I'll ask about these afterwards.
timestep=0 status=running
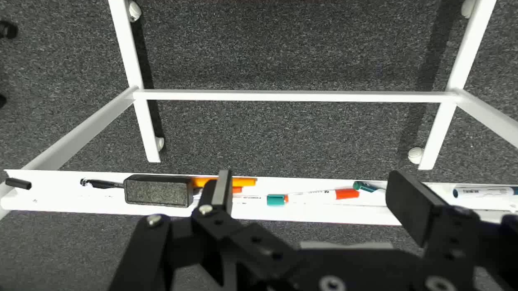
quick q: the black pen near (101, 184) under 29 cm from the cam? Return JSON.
{"result": false}
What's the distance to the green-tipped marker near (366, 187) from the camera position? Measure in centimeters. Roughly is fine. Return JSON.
{"result_cm": 52}
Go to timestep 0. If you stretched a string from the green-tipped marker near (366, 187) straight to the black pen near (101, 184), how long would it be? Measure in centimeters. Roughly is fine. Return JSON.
{"result_cm": 50}
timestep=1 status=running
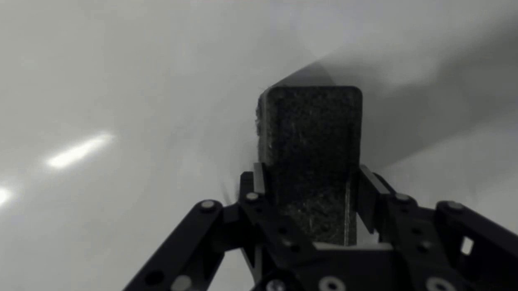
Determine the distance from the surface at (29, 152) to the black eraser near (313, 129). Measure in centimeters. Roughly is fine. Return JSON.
{"result_cm": 16}
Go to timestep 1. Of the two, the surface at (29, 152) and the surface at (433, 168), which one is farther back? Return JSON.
{"result": "surface at (433, 168)"}
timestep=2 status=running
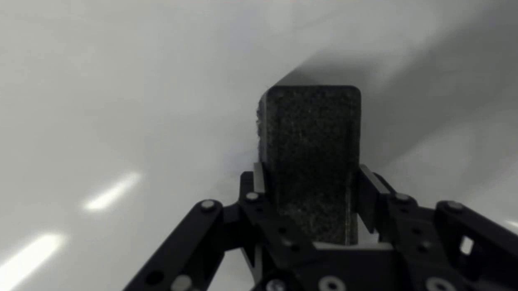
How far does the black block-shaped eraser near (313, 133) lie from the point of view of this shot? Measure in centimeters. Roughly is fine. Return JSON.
{"result_cm": 15}
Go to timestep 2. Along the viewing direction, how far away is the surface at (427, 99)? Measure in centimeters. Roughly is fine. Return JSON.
{"result_cm": 20}
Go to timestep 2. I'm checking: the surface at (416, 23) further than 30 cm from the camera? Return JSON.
{"result": false}
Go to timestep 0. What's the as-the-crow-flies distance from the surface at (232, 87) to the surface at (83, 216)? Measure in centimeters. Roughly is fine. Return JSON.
{"result_cm": 128}
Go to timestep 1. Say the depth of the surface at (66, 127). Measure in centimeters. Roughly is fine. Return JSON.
{"result_cm": 16}
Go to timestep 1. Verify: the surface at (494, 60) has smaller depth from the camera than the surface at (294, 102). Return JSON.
{"result": false}
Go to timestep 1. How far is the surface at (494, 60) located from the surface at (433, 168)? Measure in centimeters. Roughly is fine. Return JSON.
{"result_cm": 7}
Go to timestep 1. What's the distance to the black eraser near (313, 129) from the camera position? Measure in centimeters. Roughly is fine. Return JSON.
{"result_cm": 15}
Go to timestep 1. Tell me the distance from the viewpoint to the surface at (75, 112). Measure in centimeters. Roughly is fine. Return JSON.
{"result_cm": 15}
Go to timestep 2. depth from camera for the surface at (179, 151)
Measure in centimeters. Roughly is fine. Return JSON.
{"result_cm": 20}
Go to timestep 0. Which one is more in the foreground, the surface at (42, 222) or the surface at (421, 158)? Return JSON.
{"result": "surface at (421, 158)"}
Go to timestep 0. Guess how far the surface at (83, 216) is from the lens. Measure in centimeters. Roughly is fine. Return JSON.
{"result_cm": 173}
